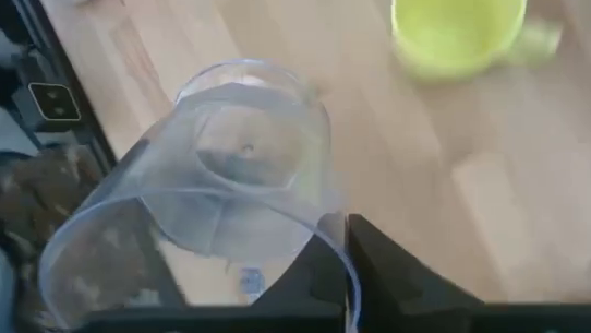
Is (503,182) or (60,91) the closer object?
(503,182)

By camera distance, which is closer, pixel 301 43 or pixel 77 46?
pixel 301 43

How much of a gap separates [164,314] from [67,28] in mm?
488

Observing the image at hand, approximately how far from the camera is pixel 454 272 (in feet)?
1.12

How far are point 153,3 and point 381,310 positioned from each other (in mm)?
415

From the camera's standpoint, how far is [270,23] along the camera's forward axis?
0.36 m

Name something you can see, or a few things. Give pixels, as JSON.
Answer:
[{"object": "clear cup", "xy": [219, 187]}]

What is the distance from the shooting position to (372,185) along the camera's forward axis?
35.5 cm

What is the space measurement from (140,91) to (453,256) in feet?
1.24

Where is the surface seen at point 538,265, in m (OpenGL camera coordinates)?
(0.233, -0.095, -0.323)

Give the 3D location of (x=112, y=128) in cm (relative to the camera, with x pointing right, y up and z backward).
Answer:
(-20.9, 4.3, -41.9)

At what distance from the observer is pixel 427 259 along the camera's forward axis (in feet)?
1.14

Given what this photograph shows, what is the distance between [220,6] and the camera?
0.37m

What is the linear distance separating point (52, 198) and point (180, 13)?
279mm

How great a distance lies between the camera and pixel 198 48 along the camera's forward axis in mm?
384

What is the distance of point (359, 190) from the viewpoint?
35.8cm

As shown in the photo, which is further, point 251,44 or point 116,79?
point 116,79

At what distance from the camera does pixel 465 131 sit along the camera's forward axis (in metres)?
0.33
